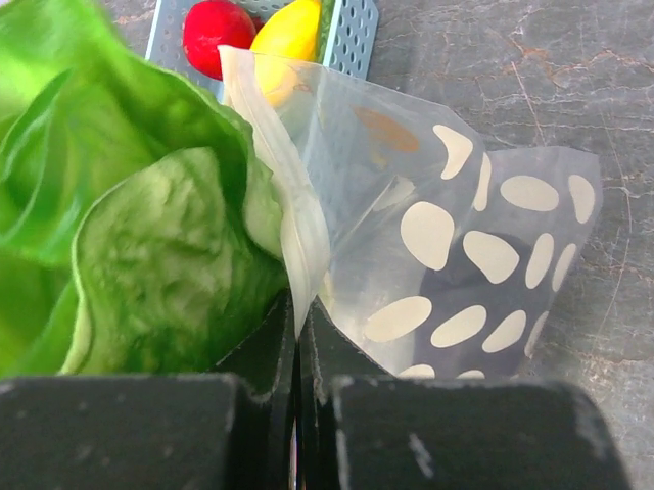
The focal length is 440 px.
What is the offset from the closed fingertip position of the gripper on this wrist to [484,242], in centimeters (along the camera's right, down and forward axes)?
(12.2, -1.9, 17.2)

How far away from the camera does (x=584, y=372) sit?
0.309 meters

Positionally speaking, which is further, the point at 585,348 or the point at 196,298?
the point at 585,348

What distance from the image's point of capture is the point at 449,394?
1.34 inches

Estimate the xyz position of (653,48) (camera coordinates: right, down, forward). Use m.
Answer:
(0.219, -0.132, 0.307)

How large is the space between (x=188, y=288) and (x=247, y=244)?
0.021 metres

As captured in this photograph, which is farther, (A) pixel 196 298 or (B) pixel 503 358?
(B) pixel 503 358

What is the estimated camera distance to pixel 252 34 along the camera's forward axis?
1.394 ft

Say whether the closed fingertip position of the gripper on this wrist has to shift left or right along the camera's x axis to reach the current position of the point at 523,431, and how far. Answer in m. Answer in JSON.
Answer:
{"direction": "right", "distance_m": 0.024}

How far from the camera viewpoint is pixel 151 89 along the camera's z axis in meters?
0.098

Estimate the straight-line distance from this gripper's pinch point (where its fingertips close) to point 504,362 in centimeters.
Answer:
23.3

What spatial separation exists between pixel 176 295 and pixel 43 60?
0.198 feet

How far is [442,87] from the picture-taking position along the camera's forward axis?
37.0 cm

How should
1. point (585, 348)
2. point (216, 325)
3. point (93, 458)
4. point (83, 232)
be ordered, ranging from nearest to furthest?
point (93, 458) < point (83, 232) < point (216, 325) < point (585, 348)

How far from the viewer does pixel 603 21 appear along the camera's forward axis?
0.322 meters

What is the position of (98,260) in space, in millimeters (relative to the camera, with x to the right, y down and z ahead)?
(-43, 3, 82)

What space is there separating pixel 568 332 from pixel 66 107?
330mm

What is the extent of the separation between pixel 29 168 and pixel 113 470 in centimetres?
8.2

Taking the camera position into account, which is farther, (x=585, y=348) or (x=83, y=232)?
(x=585, y=348)

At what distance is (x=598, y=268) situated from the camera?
1.019 feet

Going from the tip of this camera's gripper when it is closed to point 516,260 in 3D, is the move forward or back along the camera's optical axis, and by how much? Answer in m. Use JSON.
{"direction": "forward", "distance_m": 0.173}

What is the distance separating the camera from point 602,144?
316 mm

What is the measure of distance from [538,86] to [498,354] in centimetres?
20.1

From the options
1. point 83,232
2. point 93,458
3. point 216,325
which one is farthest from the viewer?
point 216,325

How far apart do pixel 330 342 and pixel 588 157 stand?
11.75 inches

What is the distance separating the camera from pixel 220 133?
0.348 ft

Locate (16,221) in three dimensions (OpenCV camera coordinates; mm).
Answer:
(-64, -5, 87)
